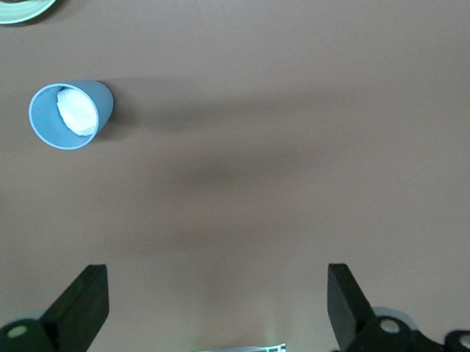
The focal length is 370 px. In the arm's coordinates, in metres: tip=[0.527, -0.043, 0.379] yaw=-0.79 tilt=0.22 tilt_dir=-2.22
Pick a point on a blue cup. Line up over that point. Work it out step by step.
Blue cup: at (48, 124)
Going straight down, the gripper lands at: (226, 93)
Gap right in the image ≈ -0.217 m
Gap up in the image ≈ -0.016 m
Image right, in the arm's axes = (cos(yaw), sin(yaw)) = (cos(-0.79), sin(-0.79)) = (0.704, -0.710)
Image up, in the arm's axes = (-sin(yaw), cos(yaw)) = (0.710, 0.704)
Move = gap right × image right + gap up × image up = -0.217 × (0.704, -0.710) + (-0.016) × (0.710, 0.704) = (-0.164, 0.143) m
Goal = tip + move = (0.527, -0.043) + (-0.164, 0.143) = (0.363, 0.100) m
Distance to move = √((-0.164)² + 0.143²) = 0.218 m
Lined up before the move (within 0.02 m)? 0.218 ≥ 0.02, so no
